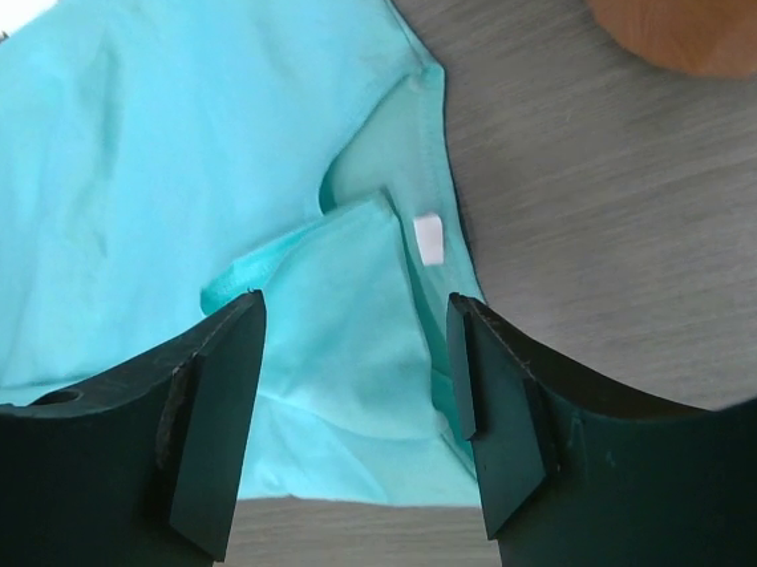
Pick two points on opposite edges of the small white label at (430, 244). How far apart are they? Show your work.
Real span ≈ 2.7 cm
Edges: (426, 214), (434, 264)
Span in the image = √((434 − 426)² + (264 − 214)²) = 51 px
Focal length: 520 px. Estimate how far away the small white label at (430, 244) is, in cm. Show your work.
Depth = focal length × real span / span in the image = 520 × 2.7 / 51 = 27.5 cm
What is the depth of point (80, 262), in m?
0.395
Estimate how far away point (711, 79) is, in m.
0.226
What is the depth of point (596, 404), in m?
0.072
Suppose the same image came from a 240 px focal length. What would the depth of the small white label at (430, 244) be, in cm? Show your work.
Depth = focal length × real span / span in the image = 240 × 2.7 / 51 = 12.7 cm
